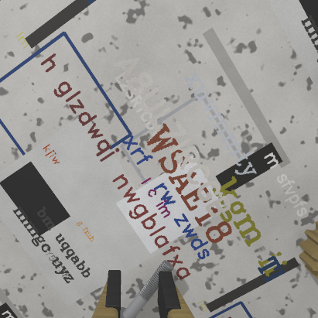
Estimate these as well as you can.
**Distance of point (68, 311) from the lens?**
20.8 cm

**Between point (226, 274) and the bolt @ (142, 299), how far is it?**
5.6 cm

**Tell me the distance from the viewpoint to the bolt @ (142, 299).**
19.8 cm

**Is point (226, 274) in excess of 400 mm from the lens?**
no

